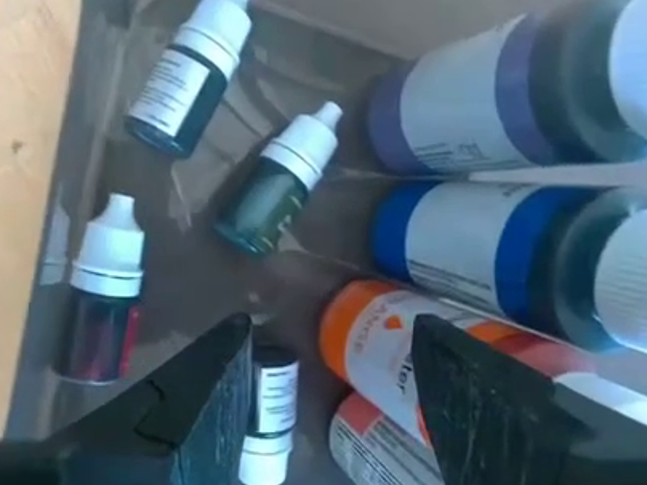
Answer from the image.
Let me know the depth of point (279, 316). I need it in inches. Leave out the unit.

6.5

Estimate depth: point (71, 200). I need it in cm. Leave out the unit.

14.0

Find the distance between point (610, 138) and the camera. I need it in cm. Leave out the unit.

10.4

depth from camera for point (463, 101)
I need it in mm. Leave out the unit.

126

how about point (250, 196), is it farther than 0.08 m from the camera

yes

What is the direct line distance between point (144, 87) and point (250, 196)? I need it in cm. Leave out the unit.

3.9

